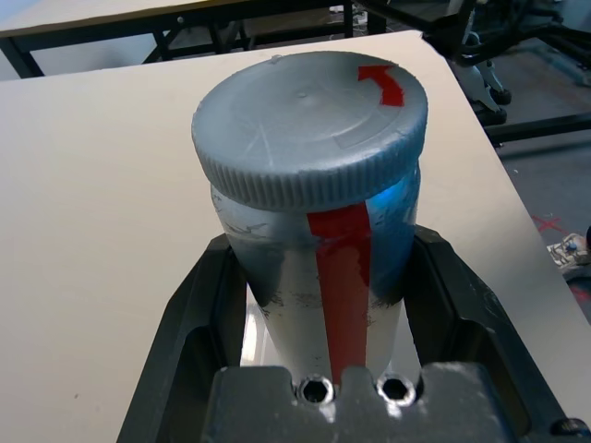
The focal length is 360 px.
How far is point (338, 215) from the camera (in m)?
0.083
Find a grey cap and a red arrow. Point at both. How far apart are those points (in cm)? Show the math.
Grey cap: pixel (308, 131), depth ≈ 8.2 cm
Red arrow: pixel (392, 94), depth ≈ 8.8 cm
Difference in the image plane ≈ 2.3 cm
Depth difference = 8.8 − 8.2 = 0.6 cm
Distance = √(difference in the image plane² + depth difference²) = √(2.3² + 0.6²) = 2.4 cm
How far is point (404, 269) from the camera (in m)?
0.114
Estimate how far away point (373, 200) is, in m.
0.083
